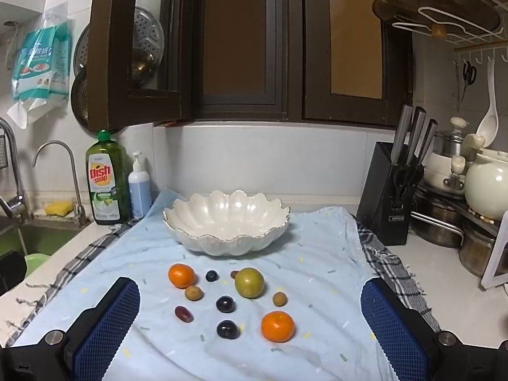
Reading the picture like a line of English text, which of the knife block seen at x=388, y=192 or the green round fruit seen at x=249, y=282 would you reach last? The knife block
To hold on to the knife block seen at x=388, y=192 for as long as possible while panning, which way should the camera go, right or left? Right
